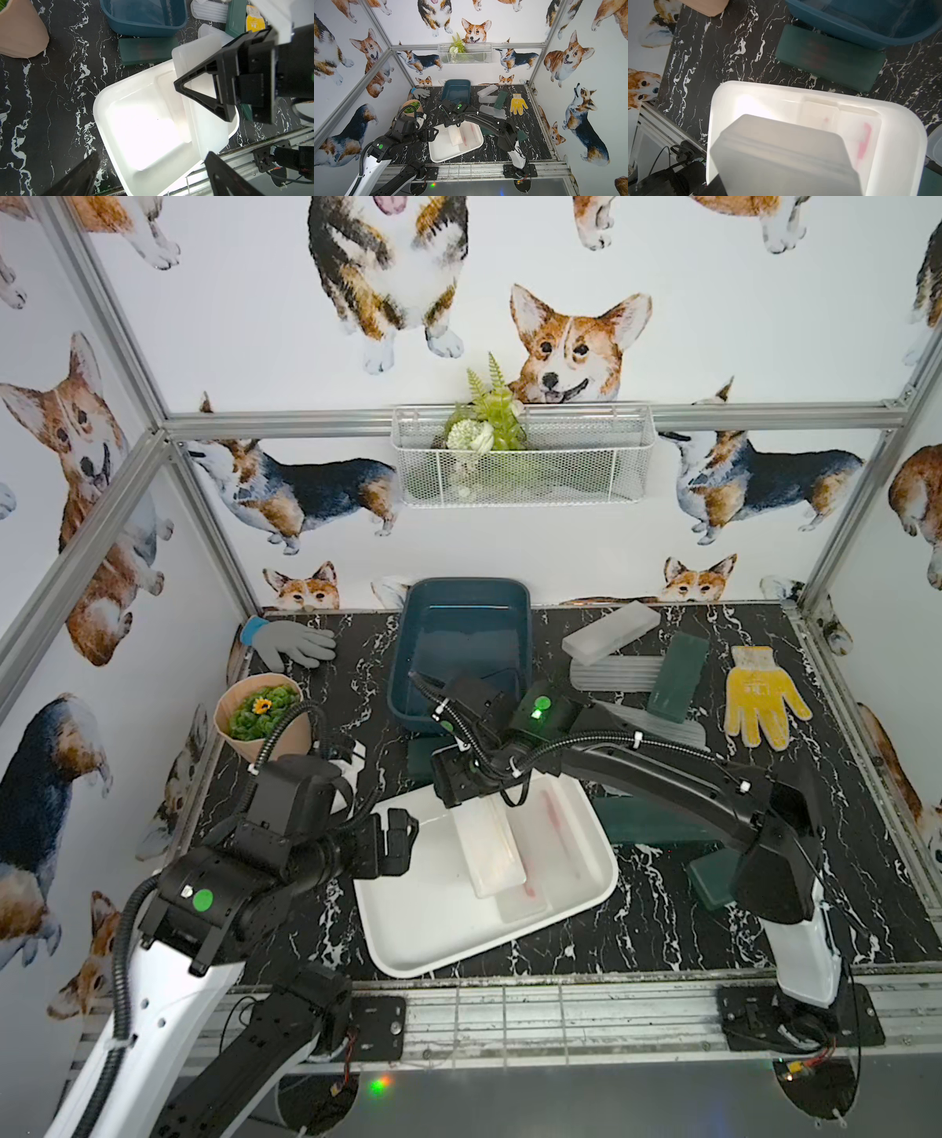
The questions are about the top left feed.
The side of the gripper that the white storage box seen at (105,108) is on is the left.
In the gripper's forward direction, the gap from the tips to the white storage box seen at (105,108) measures 177 mm.
